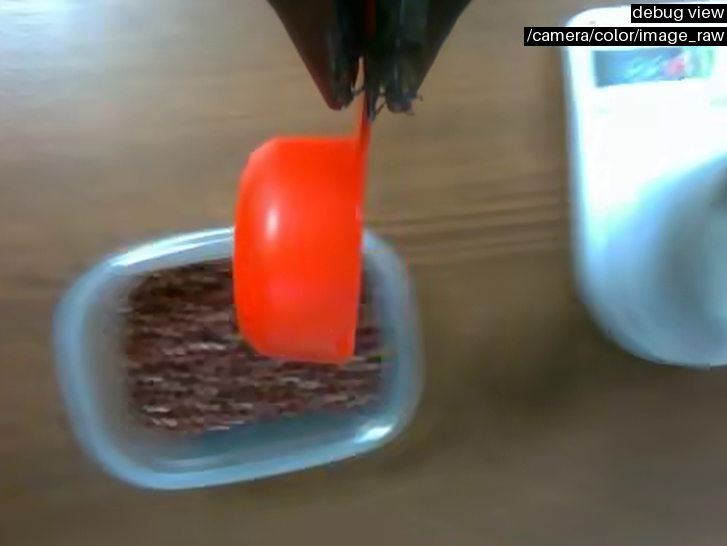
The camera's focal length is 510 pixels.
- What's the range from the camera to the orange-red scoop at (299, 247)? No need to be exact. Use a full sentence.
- The distance between the lens and the orange-red scoop at (299, 247) is 95mm.
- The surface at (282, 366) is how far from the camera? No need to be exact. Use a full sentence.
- The surface at (282, 366) appears at a camera distance of 269mm.
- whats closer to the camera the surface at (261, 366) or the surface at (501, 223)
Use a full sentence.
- Of the surface at (501, 223) and the surface at (261, 366), the one nearer the lens is the surface at (261, 366).
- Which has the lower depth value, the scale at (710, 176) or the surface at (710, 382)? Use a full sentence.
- Checking the scale at (710, 176) against the surface at (710, 382), the one with less depth is the scale at (710, 176).
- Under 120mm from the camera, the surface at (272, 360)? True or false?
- False
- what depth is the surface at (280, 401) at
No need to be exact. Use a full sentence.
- From the lens, the surface at (280, 401) is about 273mm away.
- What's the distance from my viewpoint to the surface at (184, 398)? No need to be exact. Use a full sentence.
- In camera coordinates, the surface at (184, 398) has a depth of 268mm.
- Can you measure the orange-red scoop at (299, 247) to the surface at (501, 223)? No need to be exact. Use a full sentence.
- distance from the orange-red scoop at (299, 247) to the surface at (501, 223) is roughly 254mm
